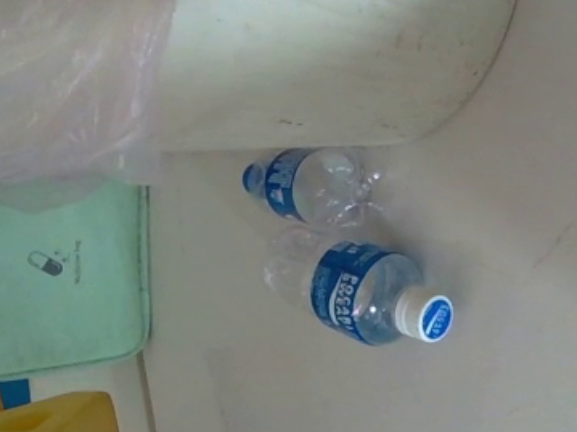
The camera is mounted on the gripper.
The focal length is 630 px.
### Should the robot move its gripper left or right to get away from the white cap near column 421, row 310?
left

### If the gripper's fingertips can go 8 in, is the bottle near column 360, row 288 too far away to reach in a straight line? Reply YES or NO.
YES.

